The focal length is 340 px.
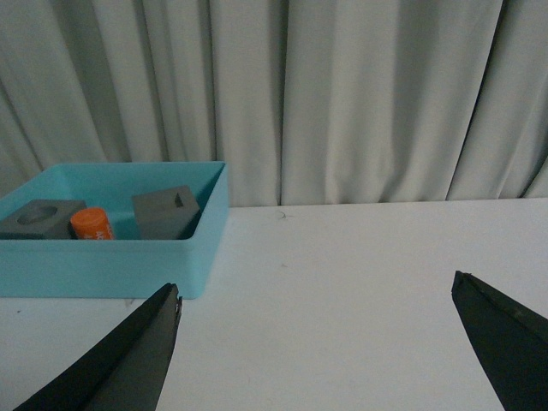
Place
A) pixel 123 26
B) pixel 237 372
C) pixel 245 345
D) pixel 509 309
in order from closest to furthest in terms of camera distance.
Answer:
1. pixel 509 309
2. pixel 237 372
3. pixel 245 345
4. pixel 123 26

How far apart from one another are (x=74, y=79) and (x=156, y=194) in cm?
22.6

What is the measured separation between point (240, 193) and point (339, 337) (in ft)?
1.093

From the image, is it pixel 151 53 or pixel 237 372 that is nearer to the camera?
pixel 237 372

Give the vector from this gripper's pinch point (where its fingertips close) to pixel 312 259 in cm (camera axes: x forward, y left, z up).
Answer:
(41.9, -4.9, -5.4)

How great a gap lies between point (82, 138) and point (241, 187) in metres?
0.287

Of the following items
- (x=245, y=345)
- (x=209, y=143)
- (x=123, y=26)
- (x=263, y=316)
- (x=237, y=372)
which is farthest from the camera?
(x=209, y=143)

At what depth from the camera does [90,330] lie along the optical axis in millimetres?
412

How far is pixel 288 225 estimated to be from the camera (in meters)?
0.598

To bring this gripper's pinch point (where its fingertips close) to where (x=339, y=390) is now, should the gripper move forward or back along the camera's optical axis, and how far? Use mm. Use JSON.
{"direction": "forward", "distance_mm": 242}

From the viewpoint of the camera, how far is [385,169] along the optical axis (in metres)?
0.630

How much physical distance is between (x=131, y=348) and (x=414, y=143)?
59.4 centimetres

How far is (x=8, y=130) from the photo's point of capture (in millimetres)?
572

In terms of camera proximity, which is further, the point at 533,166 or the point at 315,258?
the point at 533,166

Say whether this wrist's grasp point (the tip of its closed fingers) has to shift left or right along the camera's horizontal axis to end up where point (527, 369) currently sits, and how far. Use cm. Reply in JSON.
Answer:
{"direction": "right", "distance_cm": 4.8}

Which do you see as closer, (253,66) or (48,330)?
(48,330)

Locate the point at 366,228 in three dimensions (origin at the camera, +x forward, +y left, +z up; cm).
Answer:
(58.8, -15.9, -3.2)

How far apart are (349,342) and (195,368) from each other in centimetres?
17.4

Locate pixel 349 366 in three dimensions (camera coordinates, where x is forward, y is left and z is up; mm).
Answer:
(364, -81, -169)

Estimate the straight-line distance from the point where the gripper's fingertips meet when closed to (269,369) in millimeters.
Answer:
304

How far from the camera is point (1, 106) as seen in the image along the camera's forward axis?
0.548 m

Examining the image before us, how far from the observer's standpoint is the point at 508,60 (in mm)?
493

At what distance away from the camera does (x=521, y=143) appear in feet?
1.906

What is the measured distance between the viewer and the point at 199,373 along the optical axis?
1.186 feet

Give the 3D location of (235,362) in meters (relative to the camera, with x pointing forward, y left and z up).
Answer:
(0.373, 0.042, -0.168)

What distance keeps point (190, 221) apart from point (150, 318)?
0.426m

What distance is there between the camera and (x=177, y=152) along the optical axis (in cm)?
59.3
